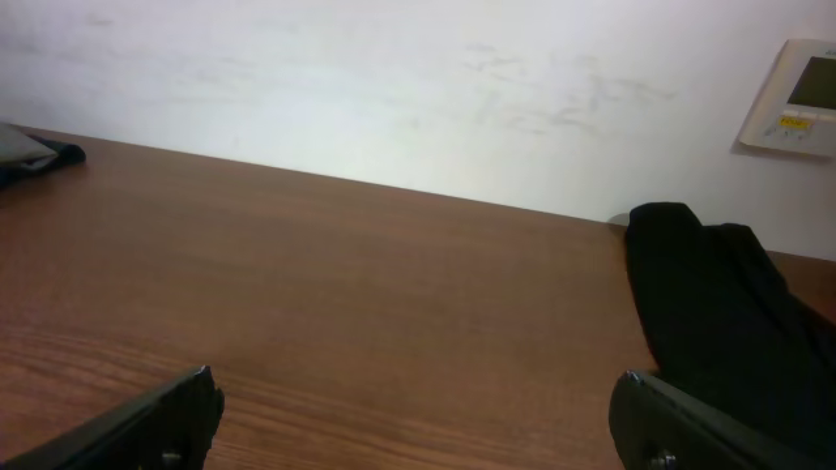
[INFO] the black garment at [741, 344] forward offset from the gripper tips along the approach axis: 24 cm
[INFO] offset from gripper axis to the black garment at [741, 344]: Right by 30 cm and down by 18 cm
